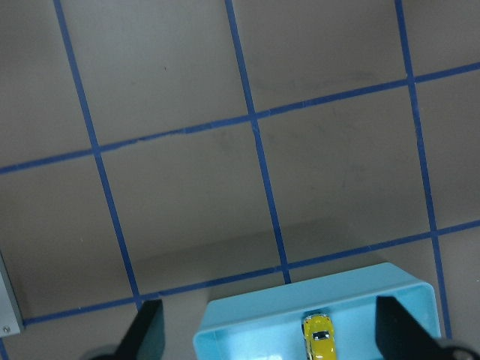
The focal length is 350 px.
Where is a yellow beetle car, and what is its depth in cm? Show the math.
Location: (317, 326)
Edges: (304, 338), (333, 336)
Span in pixels = sqrt((333 - 304)**2 + (338 - 336)**2) = 29 px
Actual span ~ 4.1 cm
Distance from the camera = focal length * actual span / span in pixels = 350 * 4.1 / 29 = 49.5 cm
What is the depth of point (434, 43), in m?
0.509
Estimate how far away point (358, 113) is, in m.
0.520
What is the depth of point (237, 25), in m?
0.503
